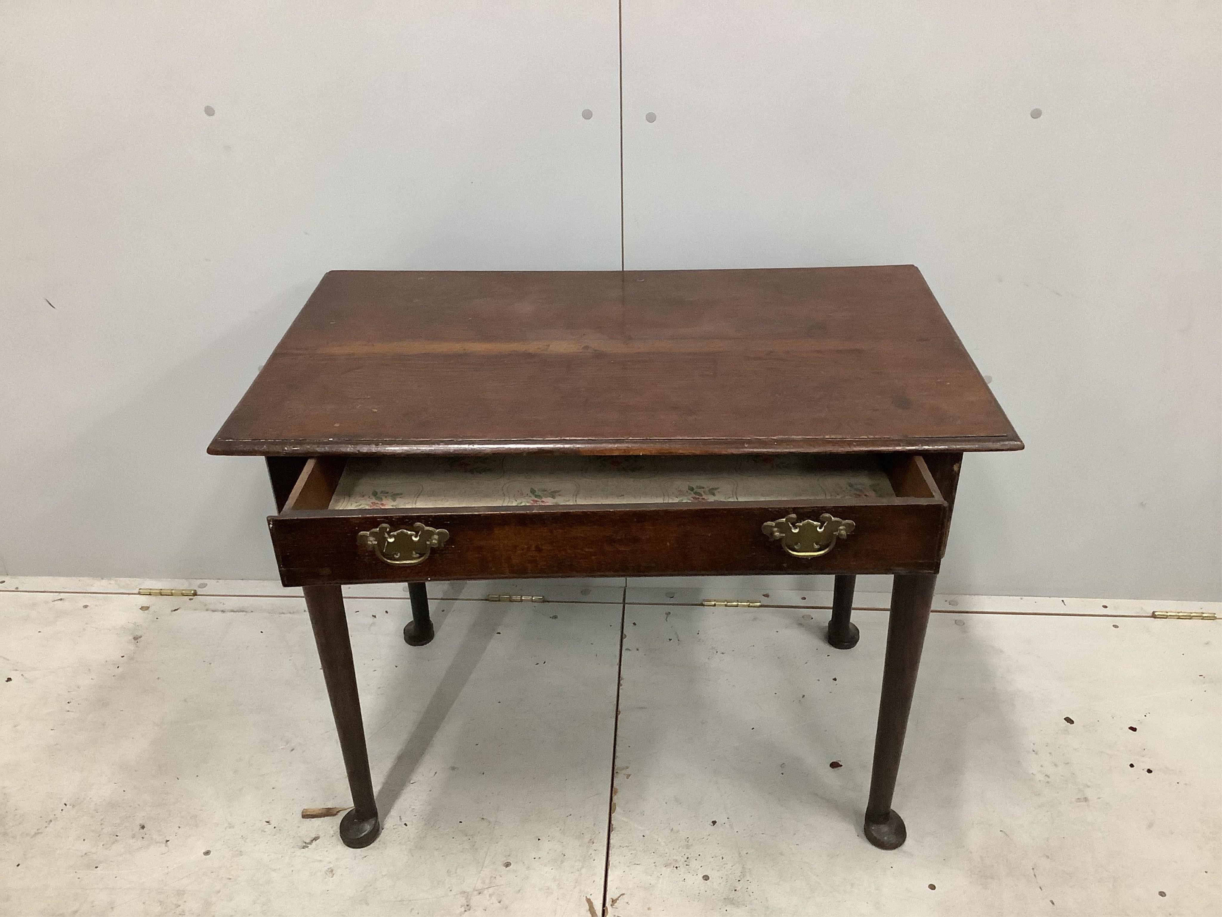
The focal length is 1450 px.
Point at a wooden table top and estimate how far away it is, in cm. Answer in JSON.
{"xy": [617, 363], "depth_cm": 168.7}
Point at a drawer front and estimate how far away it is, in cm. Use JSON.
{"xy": [611, 543], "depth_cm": 155.3}
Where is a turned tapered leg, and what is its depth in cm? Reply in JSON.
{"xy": [897, 701], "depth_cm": 173.0}
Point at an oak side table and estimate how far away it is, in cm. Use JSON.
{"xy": [617, 449], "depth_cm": 154.2}
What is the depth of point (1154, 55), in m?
1.85
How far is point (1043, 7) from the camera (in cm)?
183.1
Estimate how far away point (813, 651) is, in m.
2.17
